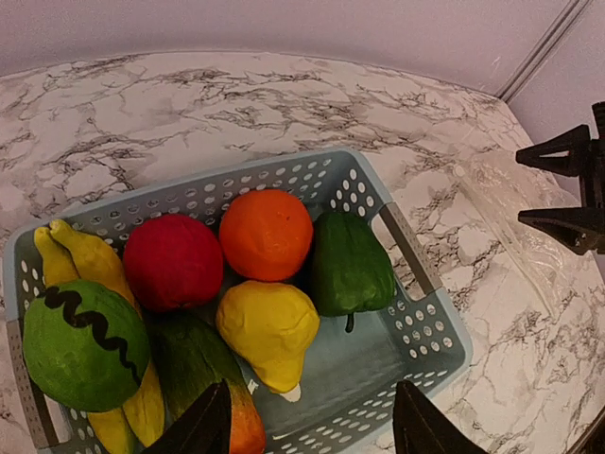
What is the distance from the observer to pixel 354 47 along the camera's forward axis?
514 millimetres

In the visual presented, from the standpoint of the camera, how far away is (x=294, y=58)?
0.47 m

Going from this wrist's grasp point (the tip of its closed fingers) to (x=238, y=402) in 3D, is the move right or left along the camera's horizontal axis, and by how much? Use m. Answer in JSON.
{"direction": "left", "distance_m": 0.045}

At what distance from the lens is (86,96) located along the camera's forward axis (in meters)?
0.33

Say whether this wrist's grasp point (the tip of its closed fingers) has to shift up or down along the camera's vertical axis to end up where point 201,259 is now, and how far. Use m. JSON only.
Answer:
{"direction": "up", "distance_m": 0.035}

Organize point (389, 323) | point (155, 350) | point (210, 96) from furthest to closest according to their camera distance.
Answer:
point (210, 96) → point (389, 323) → point (155, 350)

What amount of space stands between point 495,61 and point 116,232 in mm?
796

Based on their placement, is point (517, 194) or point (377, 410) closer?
point (377, 410)

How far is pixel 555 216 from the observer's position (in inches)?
8.36

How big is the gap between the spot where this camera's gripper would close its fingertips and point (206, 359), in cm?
12.1

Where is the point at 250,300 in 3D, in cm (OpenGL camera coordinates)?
(-3.8, -4.4, -20.5)

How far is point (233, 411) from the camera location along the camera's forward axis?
17.3cm

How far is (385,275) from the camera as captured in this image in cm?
24.0

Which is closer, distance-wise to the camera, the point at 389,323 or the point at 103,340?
the point at 103,340

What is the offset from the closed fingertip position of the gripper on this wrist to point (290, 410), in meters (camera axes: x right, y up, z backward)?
(-0.015, -0.090, -0.137)

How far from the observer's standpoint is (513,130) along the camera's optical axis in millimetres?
596

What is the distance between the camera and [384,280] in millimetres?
239

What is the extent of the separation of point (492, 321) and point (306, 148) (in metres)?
0.31

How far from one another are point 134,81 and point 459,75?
2.143ft

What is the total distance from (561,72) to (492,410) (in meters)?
0.74

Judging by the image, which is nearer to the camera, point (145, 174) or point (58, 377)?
point (58, 377)

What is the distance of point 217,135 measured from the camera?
13.73 inches

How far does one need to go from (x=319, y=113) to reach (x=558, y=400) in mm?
522

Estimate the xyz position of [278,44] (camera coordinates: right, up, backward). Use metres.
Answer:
(-0.051, 0.320, -0.477)

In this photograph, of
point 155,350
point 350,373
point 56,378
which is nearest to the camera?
point 56,378

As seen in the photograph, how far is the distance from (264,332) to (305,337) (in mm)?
32

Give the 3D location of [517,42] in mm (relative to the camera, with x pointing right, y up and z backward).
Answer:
(479, 437, -531)
